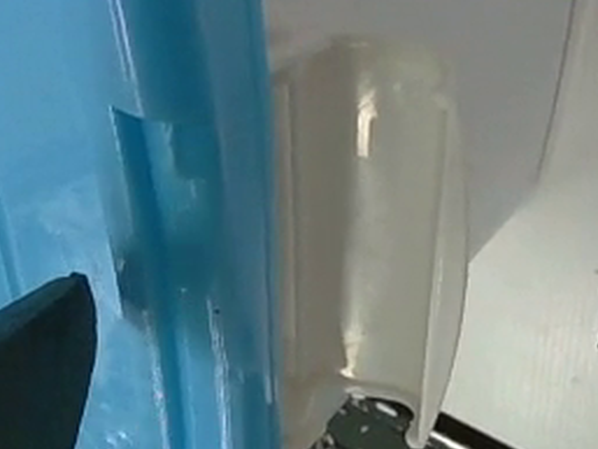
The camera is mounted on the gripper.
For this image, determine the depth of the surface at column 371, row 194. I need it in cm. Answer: roughly 16.9 centimeters
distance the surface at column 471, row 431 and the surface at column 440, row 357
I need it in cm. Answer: roughly 23.2 centimeters
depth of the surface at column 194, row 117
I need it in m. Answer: roughly 0.126 meters
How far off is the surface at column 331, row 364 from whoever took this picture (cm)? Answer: roughly 19.6 centimeters
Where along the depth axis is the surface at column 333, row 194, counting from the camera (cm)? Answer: roughly 16.9 centimeters
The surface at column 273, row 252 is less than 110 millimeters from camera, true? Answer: no
